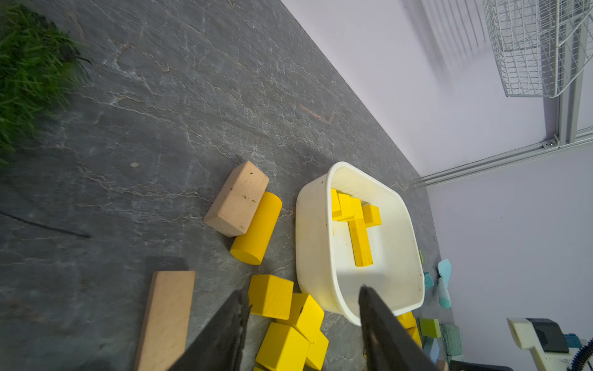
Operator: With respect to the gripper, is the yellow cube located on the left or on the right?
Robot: left
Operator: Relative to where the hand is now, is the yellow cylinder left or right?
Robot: left
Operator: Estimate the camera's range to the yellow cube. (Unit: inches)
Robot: 6.9
